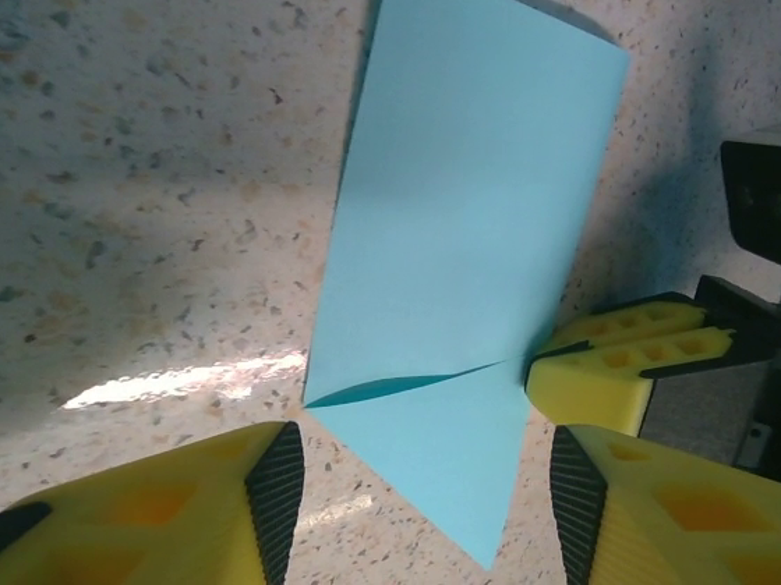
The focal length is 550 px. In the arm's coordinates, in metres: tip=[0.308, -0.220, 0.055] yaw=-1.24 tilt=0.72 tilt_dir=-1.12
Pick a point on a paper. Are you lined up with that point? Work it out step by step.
Paper: pixel (488, 103)
Going straight down, the gripper lands at: (295, 340)
Gap right in the picture ≈ 0.060 m
Gap up in the picture ≈ 0.048 m
Picture right, in the arm's axes = (cos(yaw), sin(yaw)) = (cos(-1.24), sin(-1.24)) = (0.325, -0.946)
Picture up, in the arm's axes = (-sin(yaw), cos(yaw)) = (0.946, 0.325)
Move = gap right · picture right + gap up · picture up = 0.060 · (0.325, -0.946) + 0.048 · (0.946, 0.325) = (0.065, -0.041) m
Goal = tip + move = (0.308, -0.220) + (0.065, -0.041) = (0.373, -0.261) m
Distance to move = √(0.065² + (-0.041)²) = 0.077 m
Lined up (within 0.02 m)? 0.077 ≥ 0.02, so no
